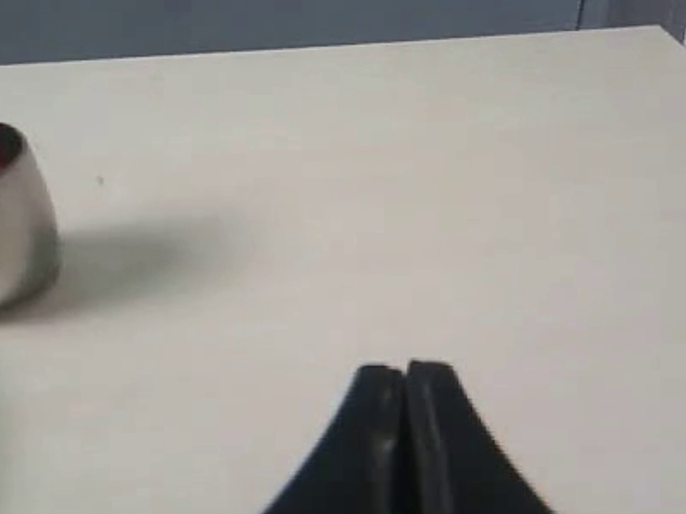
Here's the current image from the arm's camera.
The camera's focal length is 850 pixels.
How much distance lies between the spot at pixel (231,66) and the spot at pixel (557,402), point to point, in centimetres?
38.4cm

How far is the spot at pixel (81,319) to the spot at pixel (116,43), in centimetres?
52.7cm

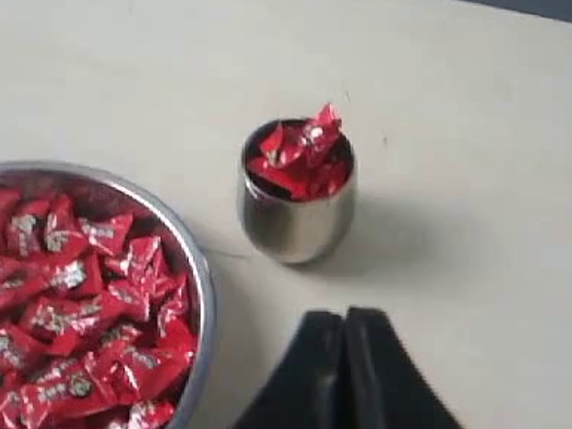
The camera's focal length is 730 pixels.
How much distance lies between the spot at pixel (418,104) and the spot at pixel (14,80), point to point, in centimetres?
30.0cm

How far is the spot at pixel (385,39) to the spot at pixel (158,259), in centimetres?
27.2cm

